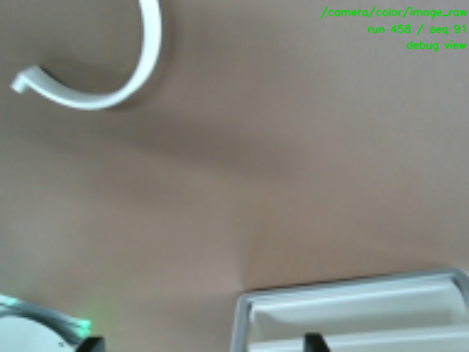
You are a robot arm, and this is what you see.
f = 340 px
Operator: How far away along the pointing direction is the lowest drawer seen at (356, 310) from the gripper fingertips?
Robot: Moving straight along its axis, the tool tip reaches the level of the lowest drawer seen at (356, 310) after 0.264 meters.
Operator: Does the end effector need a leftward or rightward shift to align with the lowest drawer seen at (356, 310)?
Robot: For alignment with the lowest drawer seen at (356, 310), the direction of travel is right.
